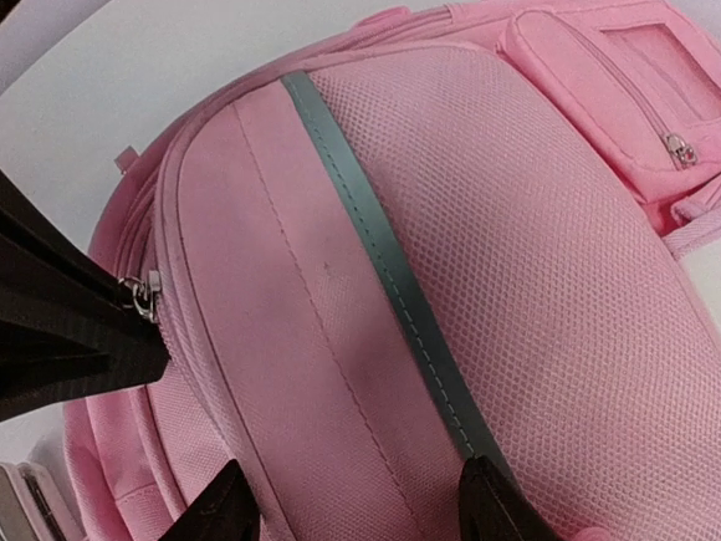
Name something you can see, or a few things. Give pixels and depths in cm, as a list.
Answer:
- pale grey strip [385, 261]: 12.1 cm

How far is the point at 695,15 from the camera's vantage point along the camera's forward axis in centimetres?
32.5

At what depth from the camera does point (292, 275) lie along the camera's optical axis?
0.118 metres

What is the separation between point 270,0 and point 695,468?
0.441m

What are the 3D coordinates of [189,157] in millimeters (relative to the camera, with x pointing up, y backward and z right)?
(37, -129, -56)

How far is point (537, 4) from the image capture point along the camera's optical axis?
178 mm

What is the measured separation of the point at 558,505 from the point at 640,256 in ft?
0.268

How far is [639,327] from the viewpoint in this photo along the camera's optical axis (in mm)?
109

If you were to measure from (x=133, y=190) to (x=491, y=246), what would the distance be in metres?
0.140

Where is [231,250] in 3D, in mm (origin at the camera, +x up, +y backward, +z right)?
(6, -117, -36)

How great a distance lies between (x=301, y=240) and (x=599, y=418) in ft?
0.326

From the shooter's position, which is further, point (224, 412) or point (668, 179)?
point (668, 179)

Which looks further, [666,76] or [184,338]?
[666,76]

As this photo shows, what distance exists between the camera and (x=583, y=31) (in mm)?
170

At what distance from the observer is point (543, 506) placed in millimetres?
96

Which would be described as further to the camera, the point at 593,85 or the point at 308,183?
the point at 593,85

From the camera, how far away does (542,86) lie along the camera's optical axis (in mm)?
155

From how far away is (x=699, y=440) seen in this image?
92mm
